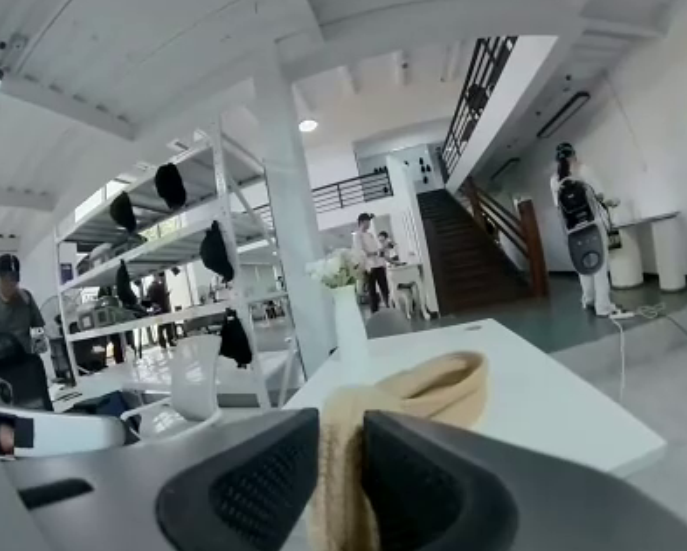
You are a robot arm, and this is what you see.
(1) Is a white table visible?
Solution: yes
(2) Range to the surface at column 562, row 317? (Unit: meters)
Solution: 2.05
